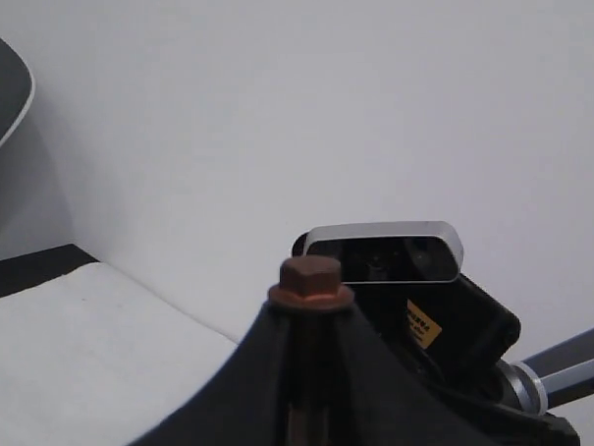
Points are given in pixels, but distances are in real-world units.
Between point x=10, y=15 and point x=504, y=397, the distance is eighty-six centimetres.
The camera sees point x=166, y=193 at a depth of seventy-six centimetres.
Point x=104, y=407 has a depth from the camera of fifty-four centimetres.
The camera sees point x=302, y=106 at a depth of sixty-seven centimetres.
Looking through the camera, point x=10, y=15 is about seventy-six centimetres away.
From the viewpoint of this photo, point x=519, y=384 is twenty-eight centimetres away.
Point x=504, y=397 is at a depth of twenty-seven centimetres.
